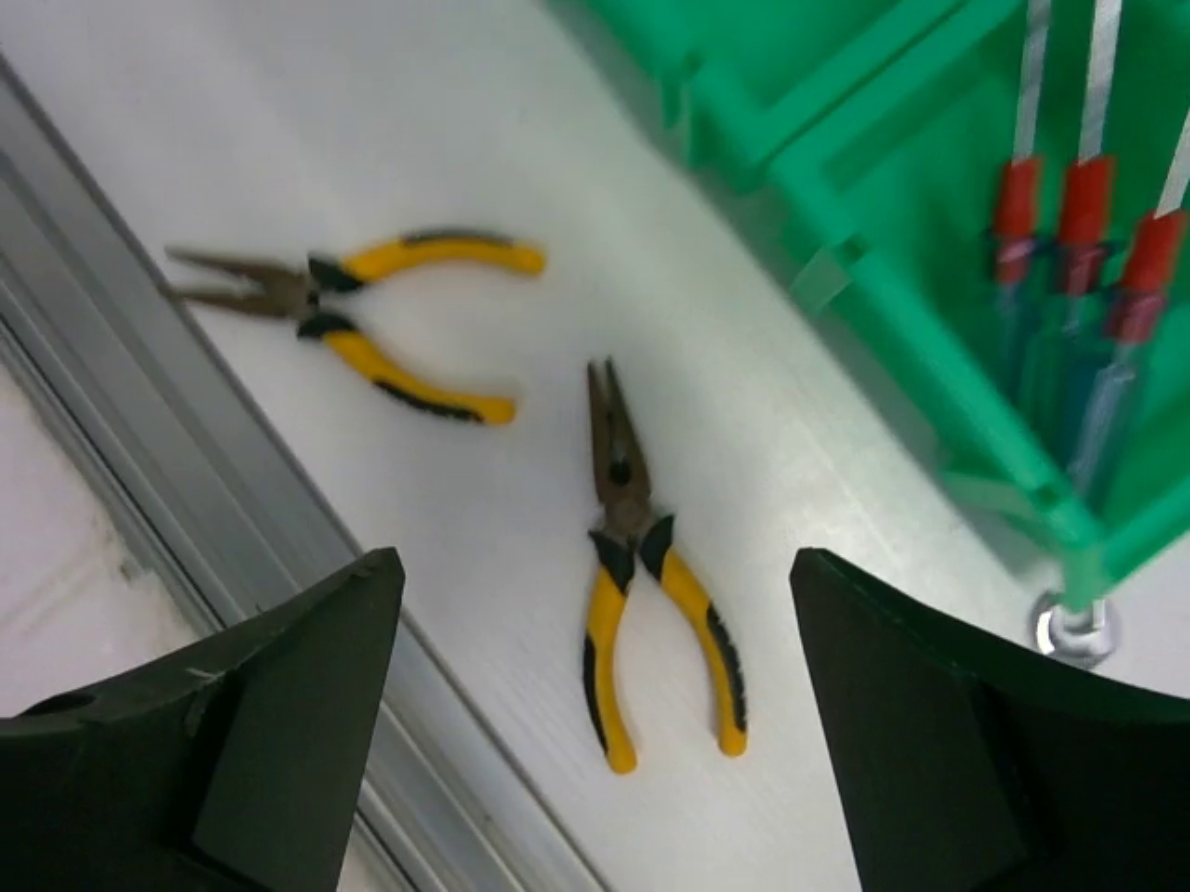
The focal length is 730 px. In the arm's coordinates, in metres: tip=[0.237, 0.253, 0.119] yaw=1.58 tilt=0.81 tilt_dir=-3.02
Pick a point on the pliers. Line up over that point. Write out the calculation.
Pliers: at (634, 530)
Going straight down, the gripper lands at: (637, 497)
Offset right in the image ≈ -0.002 m
Offset up in the image ≈ -0.013 m
Image right, in the arm's axes = (cos(yaw), sin(yaw)) = (cos(1.58), sin(1.58)) = (-0.009, 1.000)
Image up, in the arm's axes = (-sin(yaw), cos(yaw)) = (-1.000, -0.009)
Move = offset right * image right + offset up * image up = -0.002 * (-0.009, 1.000) + (-0.013) * (-1.000, -0.009) = (0.013, -0.002) m
Target = tip + move = (0.237, 0.253) + (0.013, -0.002) = (0.250, 0.251) m
Distance to move = sqrt(0.013^2 + (-0.002)^2) = 0.013 m
Lined up to begin with (within 0.02 m)? 0.013 < 0.02, so yes
